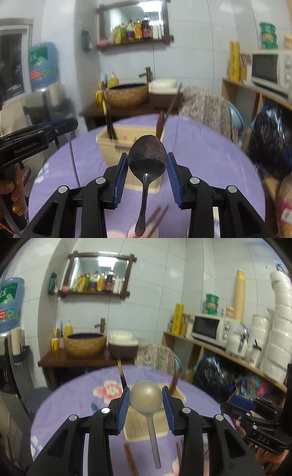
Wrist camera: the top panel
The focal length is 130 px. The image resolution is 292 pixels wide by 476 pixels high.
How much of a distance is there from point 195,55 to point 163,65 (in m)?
0.328

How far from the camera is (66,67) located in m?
0.888

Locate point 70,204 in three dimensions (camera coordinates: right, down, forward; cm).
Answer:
(-4.6, 5.0, 5.5)

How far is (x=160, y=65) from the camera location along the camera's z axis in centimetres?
115.8

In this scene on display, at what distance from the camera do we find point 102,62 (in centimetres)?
122.8

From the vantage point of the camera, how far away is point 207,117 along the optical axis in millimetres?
787

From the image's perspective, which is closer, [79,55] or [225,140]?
[225,140]

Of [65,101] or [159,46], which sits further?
[159,46]

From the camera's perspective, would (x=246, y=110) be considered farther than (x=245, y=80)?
Yes

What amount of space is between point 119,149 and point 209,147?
1.109 feet

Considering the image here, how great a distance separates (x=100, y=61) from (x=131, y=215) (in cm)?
136.7

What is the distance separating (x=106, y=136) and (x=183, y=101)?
2.408 feet

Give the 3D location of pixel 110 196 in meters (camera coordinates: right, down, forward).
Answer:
(-0.021, 0.046, 0.066)

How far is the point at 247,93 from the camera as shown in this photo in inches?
35.21

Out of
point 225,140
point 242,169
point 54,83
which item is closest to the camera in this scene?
point 242,169

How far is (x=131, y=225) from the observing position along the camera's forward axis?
20.7 centimetres

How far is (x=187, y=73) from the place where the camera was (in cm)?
114.5

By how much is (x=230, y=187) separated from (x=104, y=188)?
0.269 ft

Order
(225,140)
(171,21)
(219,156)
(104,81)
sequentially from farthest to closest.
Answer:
(104,81), (171,21), (225,140), (219,156)

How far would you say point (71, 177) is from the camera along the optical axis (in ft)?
1.099

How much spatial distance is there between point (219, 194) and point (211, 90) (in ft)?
4.261

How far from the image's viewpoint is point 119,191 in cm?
7.4

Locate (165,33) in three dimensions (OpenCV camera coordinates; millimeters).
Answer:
(176, -787, 1004)
